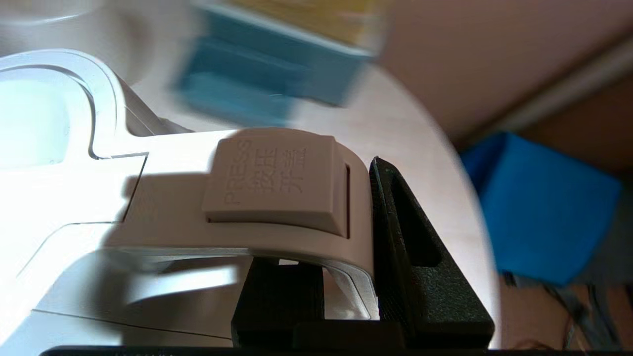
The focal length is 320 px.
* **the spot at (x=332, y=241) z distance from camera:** 7.4 centimeters
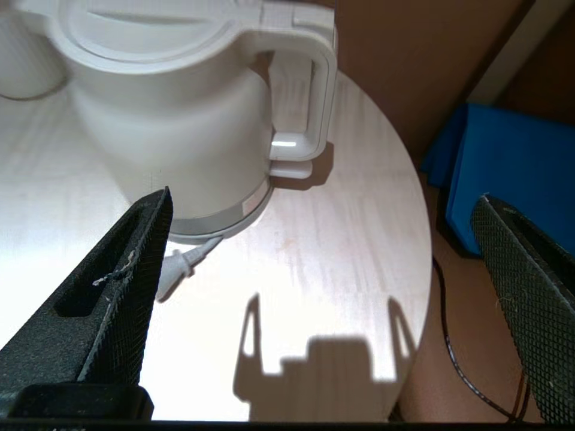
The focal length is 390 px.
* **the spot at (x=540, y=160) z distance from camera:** 60.9 centimeters
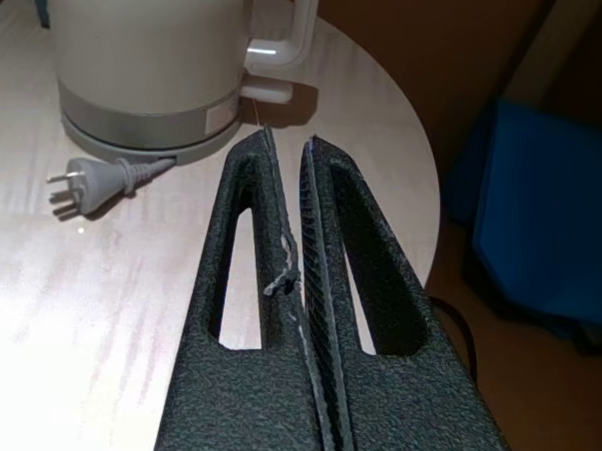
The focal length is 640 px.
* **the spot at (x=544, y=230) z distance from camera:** 74.0 centimeters
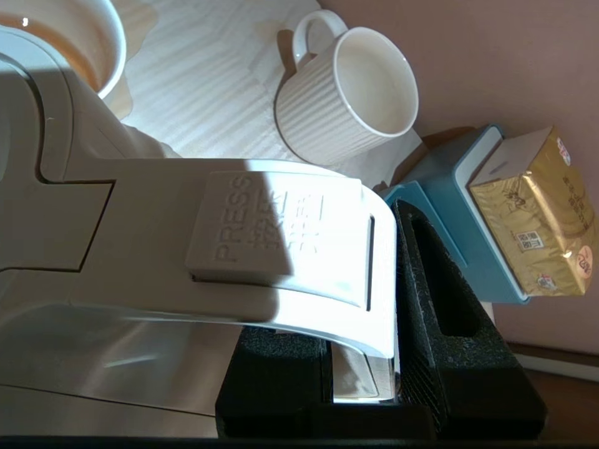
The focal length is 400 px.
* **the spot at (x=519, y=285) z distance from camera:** 39.0 centimeters
